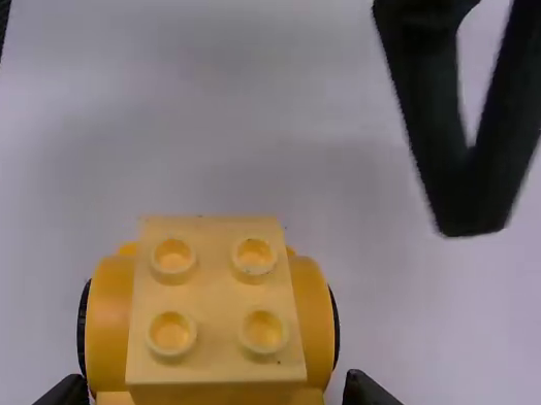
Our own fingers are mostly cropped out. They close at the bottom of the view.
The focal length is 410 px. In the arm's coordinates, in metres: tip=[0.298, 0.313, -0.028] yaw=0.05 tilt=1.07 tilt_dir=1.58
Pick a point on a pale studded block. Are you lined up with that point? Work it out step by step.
Pale studded block: pixel (216, 359)
Where the gripper would land if lowered straight down: (214, 398)
Gap right in the image ~ -0.001 m
Gap up in the image ~ -0.001 m
Image right, in the arm's axes = (cos(yaw), sin(yaw)) = (cos(0.05), sin(0.05)) = (0.999, 0.050)
Image up, in the arm's axes = (-sin(yaw), cos(yaw)) = (-0.050, 0.999)
Move = gap right * image right + gap up * image up = -0.001 * (0.999, 0.050) + (-0.001) * (-0.050, 0.999) = (-0.001, -0.001) m
New position = tip + move = (0.298, 0.313) + (-0.001, -0.001) = (0.297, 0.312) m
Distance to move = sqrt((-0.001)**2 + (-0.001)**2) = 0.001 m
Lined up (within 0.02 m)? 0.001 < 0.02, so yes
